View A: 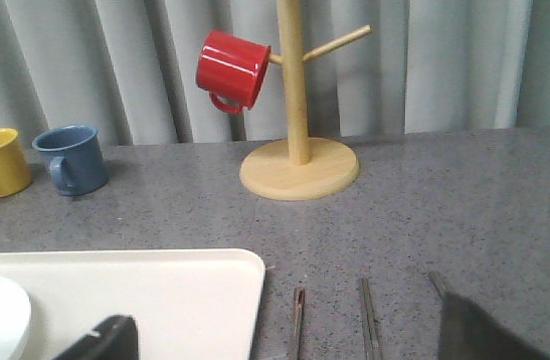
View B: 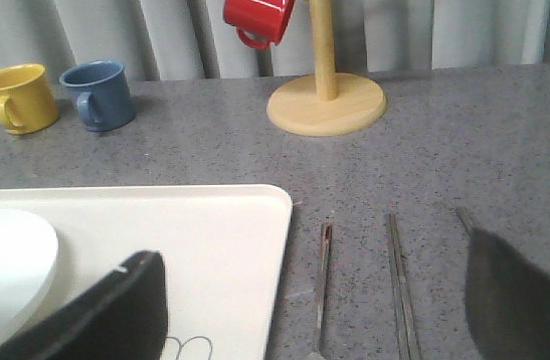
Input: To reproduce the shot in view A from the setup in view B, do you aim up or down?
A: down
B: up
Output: B
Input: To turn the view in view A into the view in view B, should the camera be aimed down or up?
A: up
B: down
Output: B
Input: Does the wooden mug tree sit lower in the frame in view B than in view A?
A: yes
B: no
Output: B
